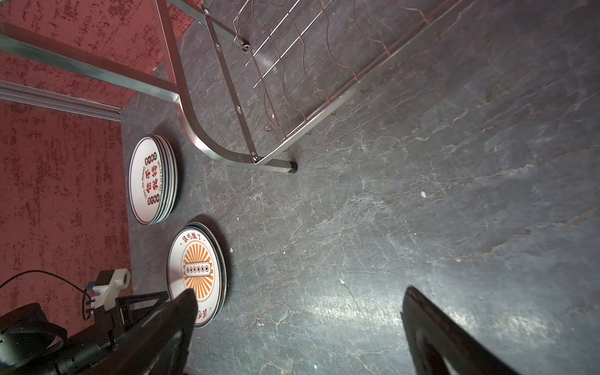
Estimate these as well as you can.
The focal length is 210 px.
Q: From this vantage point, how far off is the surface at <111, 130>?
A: 74.9cm, roughly.
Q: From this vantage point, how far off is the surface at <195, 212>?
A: 46.4cm, roughly.
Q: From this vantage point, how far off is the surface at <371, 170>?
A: 25.1cm, roughly.
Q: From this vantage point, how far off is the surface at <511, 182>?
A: 18.4cm, roughly.
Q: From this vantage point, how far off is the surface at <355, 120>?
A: 26.2cm, roughly.
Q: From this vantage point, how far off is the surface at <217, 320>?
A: 41.6cm, roughly.
